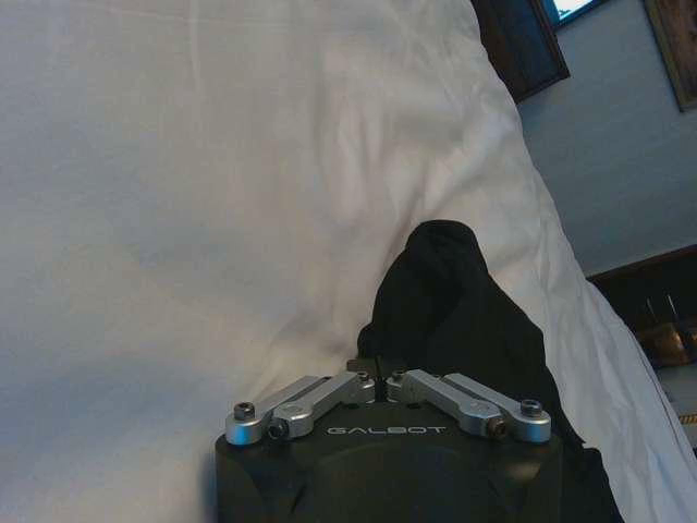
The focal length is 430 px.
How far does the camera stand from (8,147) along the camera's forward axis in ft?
0.263

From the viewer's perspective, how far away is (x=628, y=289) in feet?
10.481

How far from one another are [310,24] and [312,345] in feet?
0.555

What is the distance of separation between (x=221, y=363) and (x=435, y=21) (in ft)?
1.932

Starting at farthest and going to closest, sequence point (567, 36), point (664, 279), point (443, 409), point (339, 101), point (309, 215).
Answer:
point (664, 279), point (567, 36), point (339, 101), point (309, 215), point (443, 409)

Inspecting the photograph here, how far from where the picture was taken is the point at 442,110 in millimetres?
437

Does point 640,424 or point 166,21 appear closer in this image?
point 166,21

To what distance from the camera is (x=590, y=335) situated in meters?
0.887

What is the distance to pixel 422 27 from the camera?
477 mm

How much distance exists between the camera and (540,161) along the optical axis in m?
3.139

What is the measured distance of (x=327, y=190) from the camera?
19.4 centimetres

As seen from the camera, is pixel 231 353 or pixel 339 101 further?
pixel 339 101

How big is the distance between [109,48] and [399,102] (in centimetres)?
25.5

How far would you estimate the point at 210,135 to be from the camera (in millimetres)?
131

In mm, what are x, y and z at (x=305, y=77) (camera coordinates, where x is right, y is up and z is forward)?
(-21, 90, 204)

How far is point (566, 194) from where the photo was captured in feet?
10.496

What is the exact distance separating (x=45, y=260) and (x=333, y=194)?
0.427 feet

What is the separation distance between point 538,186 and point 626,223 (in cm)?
262.3

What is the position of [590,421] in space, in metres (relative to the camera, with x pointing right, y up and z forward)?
(0.301, -0.192, 0.533)

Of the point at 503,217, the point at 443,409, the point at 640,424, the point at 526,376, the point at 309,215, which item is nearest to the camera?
the point at 443,409

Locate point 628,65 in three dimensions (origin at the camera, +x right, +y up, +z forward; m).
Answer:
(1.776, 1.286, 2.716)

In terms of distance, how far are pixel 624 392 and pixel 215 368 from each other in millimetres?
963

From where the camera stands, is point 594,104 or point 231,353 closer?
point 231,353
